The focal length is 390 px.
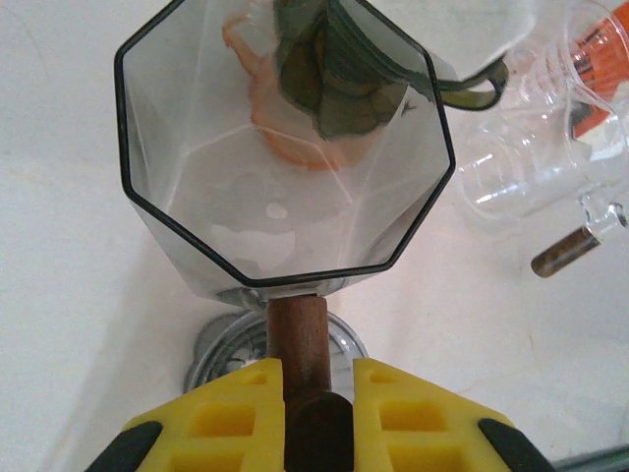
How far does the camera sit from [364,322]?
12.63 inches

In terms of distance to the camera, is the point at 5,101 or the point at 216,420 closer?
the point at 216,420

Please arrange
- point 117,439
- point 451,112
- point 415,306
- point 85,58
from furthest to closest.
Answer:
point 451,112, point 415,306, point 85,58, point 117,439

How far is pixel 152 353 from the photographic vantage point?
0.26m

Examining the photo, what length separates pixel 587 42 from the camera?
41.9 centimetres

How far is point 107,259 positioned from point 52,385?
0.08m

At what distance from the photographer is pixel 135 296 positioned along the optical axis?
255mm

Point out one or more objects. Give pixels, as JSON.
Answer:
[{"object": "smoky cup", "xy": [285, 197]}]

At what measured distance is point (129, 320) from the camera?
0.826 feet

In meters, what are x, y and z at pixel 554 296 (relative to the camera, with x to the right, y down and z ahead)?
(0.261, 0.066, 0.417)

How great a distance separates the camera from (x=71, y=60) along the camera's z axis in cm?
25.6

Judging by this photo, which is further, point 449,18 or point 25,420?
point 25,420

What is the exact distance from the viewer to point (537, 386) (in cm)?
39.0

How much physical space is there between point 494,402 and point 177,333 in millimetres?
300

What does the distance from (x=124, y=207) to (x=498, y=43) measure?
0.776ft

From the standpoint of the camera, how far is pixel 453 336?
35.6 cm

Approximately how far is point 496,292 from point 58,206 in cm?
37.9

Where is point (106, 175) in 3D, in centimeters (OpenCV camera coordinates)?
(-13.9, -4.0, 25.6)
